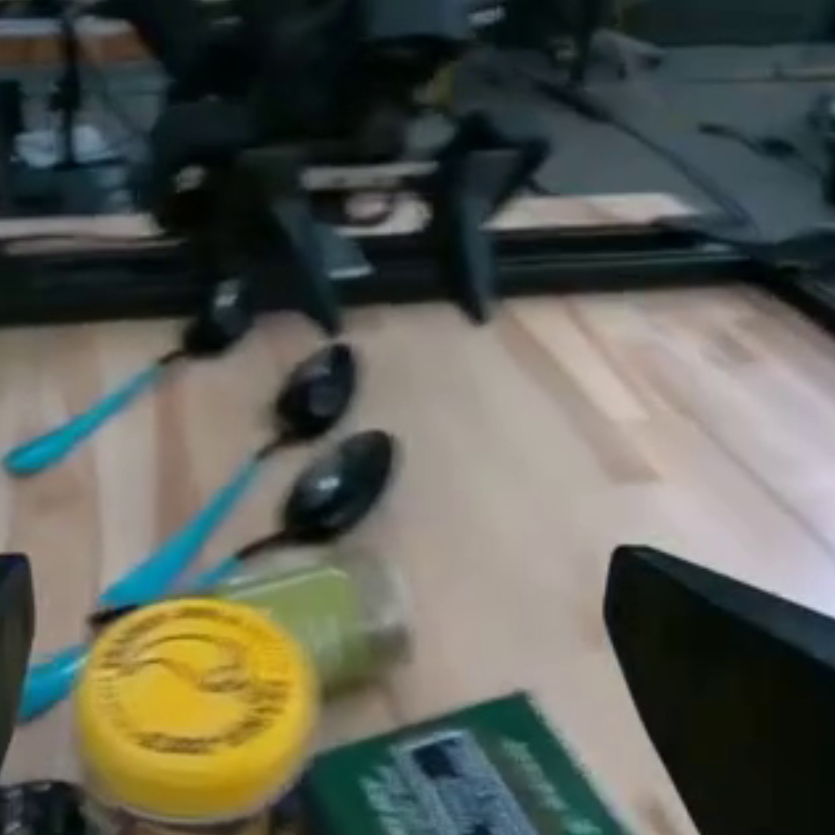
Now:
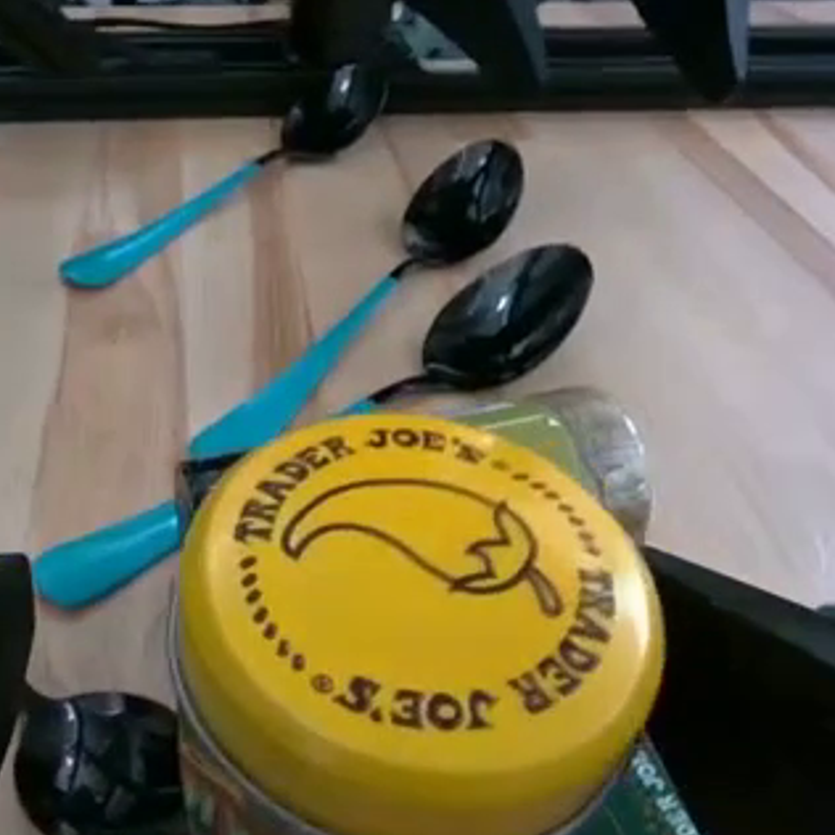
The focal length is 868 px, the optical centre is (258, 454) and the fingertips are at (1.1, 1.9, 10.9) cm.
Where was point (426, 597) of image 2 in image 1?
[190, 694]
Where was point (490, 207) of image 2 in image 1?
[328, 402]
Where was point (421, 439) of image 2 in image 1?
[206, 612]
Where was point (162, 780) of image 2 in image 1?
[74, 831]
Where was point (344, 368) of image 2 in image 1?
[221, 530]
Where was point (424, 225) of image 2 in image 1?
[285, 413]
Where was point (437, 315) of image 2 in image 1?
[293, 484]
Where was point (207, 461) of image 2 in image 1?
[108, 612]
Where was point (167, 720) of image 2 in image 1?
[77, 792]
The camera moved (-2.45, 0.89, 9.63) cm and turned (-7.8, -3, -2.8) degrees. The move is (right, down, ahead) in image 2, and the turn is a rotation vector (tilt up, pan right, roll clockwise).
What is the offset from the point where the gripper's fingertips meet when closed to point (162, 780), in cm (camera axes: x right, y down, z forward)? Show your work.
Match in image 1: (74, 831)
Lens distortion: small
With the camera's turn undone = (74, 831) rotated by (7.8, 3, 2.8) degrees = (114, 687)
Parallax in y = 687 - 780 = -93 px
Pixels from centre = 687 - 454 = 233 px
Depth = (focal length · move down - pixels from centre · move ahead) / parallax = (868 · 0.89 - 233 · 9.63) / (-93) = (772.52 - 2243.79) / (-93) = -1471.27 / (-93) = 15.8 cm
Right of the camera = (x - centre x) · depth / focal length = (162 - 258) · 15.8 / 868 = -1.7 cm
Down from the camera = (y - centre y) · depth / focal length = (780 - 454) · 15.8 / 868 = 5.9 cm
From the fingertips = (right, down, depth) - fingertips = (-1.7, 5.9, 15.8) - (1.1, 1.9, 10.9) = (-2.8, 4.0, 4.9) cm
Between the fingers? no
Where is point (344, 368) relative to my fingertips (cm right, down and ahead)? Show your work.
Match in image 1: (221, 530)
Lens distortion: small
With the camera's turn undone = (221, 530) rotated by (7.8, 3, 2.8) degrees = (266, 411)
Parallax in x = 266 - 344 = -78 px
Pixels from centre = 266 - 258 = 8 px
Depth = (focal length · move right - pixels from centre · move ahead) / parallax = (868 · (-2.45) - 8 · 9.63) / (-78) = (-2126.6 - 77.04) / (-78) = -2203.64 / (-78) = 28.3 cm
Right of the camera = (x - centre x) · depth / focal length = (344 - 258) · 28.3 / 868 = 2.8 cm
Down from the camera = (y - centre y) · depth / focal length = (368 - 454) · 28.3 / 868 = -2.8 cm
From the fingertips = (right, down, depth) - fingertips = (2.8, -2.8, 28.3) - (1.1, 1.9, 10.9) = (1.7, -4.7, 17.4) cm
Between the fingers? no
